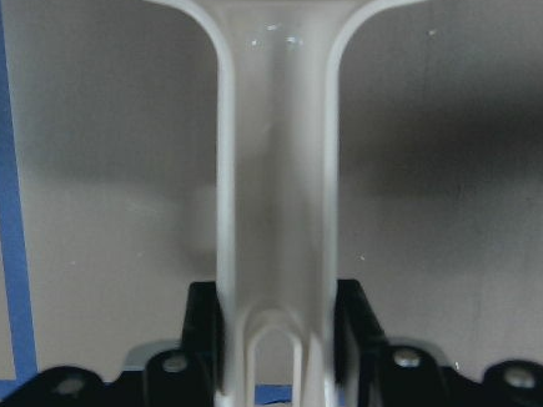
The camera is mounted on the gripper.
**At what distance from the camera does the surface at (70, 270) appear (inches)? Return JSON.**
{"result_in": 9.2}

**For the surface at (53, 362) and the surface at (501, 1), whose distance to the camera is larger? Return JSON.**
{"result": "surface at (53, 362)"}

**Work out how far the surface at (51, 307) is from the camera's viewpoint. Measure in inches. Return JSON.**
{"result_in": 9.4}

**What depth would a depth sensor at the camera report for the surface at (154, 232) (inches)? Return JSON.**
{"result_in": 9.0}

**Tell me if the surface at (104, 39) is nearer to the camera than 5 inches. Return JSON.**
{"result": false}

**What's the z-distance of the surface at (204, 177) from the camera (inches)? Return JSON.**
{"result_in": 8.8}

